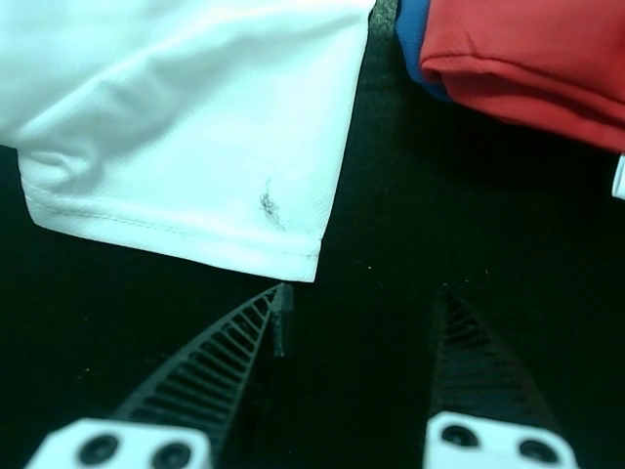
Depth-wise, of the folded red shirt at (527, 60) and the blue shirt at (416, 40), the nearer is the folded red shirt.
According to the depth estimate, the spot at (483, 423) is 3 inches from the camera.
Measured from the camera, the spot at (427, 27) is 6 inches away.
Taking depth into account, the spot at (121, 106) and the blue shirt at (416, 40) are 4 inches apart.
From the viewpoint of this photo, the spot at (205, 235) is 7 inches away.
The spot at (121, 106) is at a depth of 6 inches.
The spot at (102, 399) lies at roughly 7 inches from the camera.
